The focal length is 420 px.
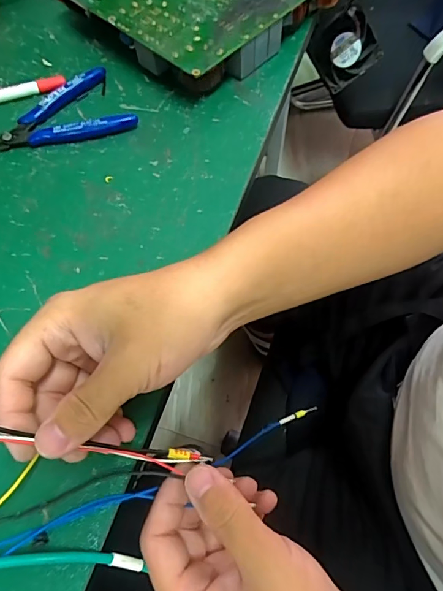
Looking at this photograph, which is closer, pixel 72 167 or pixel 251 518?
pixel 251 518

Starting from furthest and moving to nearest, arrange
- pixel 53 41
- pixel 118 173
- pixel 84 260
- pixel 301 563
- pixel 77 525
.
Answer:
pixel 53 41, pixel 118 173, pixel 84 260, pixel 77 525, pixel 301 563

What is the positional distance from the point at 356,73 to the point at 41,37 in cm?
41.9

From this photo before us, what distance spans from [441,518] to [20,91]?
0.503m

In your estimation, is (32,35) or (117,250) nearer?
(117,250)

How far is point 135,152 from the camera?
36.3 centimetres

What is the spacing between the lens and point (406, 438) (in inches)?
14.05

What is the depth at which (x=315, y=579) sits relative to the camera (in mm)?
194

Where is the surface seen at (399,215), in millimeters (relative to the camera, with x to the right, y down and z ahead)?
(111, -49, 263)

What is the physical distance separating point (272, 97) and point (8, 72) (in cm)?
25.6

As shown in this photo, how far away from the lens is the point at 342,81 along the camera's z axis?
61.8 centimetres

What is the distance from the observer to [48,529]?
23.1 centimetres

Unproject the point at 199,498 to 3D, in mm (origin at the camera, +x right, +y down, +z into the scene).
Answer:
(-11, 104, 212)

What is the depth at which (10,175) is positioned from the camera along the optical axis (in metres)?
0.354

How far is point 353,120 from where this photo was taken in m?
0.872

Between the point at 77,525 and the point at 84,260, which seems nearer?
the point at 77,525

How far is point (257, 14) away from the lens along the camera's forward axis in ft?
1.246

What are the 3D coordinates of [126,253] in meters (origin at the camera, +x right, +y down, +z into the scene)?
(-0.072, -0.031, 0.318)

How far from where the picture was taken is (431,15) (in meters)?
0.961

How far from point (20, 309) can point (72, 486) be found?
0.128 m

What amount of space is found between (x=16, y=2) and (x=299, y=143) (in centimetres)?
110.6

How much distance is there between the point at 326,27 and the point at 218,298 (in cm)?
53.7

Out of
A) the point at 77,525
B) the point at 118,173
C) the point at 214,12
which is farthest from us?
the point at 214,12
